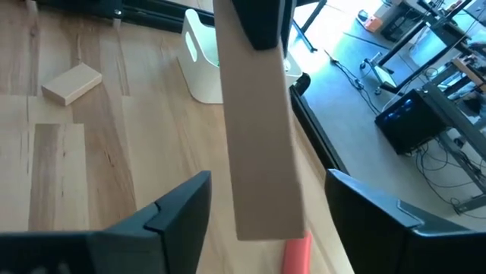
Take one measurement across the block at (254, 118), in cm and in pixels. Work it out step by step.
True span ≈ 2.9 cm
Edge pixels: (225, 122), (291, 115)
Span in the image = √((291 − 225)² + (122 − 115)²) = 66 px
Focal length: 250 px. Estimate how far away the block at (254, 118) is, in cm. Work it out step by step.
Depth = focal length × true span ÷ span in the image = 250 × 2.9 ÷ 66 = 11.0 cm
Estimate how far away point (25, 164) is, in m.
0.241
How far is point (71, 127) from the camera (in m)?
0.284
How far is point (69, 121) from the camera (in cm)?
28.7
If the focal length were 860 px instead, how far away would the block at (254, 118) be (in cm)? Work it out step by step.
Depth = focal length × true span ÷ span in the image = 860 × 2.9 ÷ 66 = 37.8 cm
